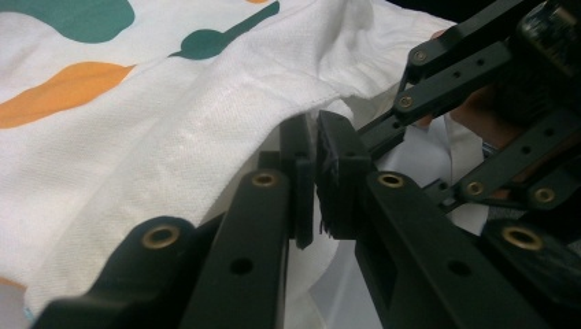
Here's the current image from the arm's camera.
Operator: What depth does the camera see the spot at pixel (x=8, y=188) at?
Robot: 13.2 cm
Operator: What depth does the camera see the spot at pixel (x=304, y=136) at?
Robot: 9.9 cm
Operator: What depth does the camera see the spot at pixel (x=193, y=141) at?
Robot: 10.4 cm
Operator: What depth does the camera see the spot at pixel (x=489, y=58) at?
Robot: 12.6 cm
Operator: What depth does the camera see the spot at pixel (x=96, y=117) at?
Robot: 16.8 cm
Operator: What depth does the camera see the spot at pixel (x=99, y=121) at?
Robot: 16.7 cm
